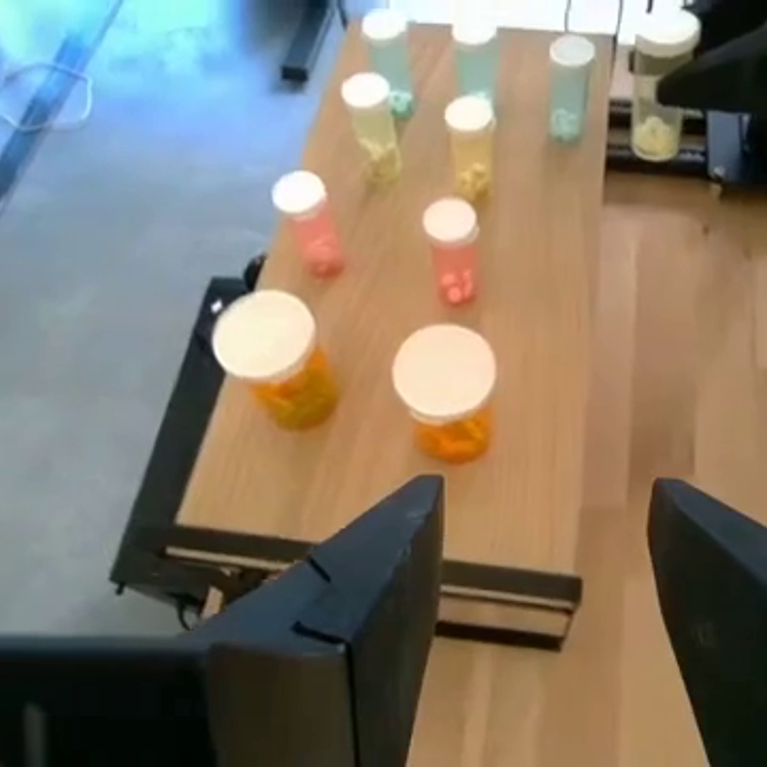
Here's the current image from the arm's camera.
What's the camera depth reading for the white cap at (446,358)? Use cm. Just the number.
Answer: 31.5
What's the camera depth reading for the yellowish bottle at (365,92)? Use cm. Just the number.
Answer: 39.7
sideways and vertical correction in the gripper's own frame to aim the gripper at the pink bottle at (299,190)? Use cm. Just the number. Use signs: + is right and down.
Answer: [-11.2, -3.0]
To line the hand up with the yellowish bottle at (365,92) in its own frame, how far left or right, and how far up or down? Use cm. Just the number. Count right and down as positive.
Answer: [-8.1, -8.2]
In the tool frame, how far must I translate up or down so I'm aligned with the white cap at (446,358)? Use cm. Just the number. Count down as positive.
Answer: 3.9
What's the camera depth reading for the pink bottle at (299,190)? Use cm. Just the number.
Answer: 37.2
